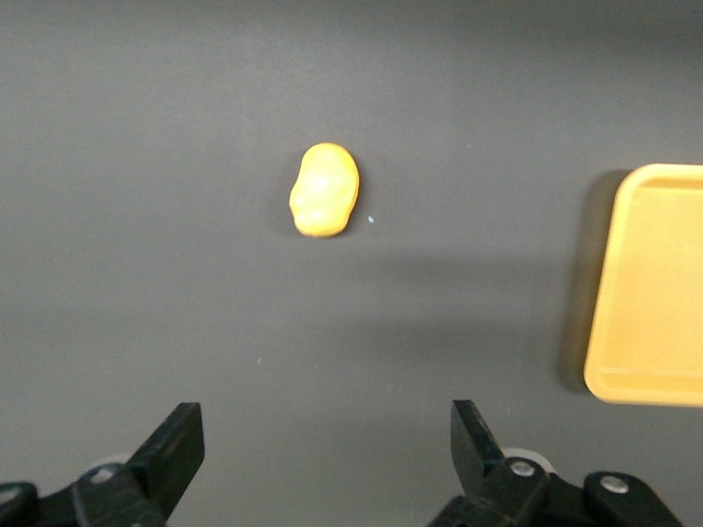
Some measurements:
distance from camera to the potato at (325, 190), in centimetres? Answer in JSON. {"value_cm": 40.4}
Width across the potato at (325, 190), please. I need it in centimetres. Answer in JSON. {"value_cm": 6.2}
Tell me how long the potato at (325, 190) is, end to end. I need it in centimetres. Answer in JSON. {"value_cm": 9.3}
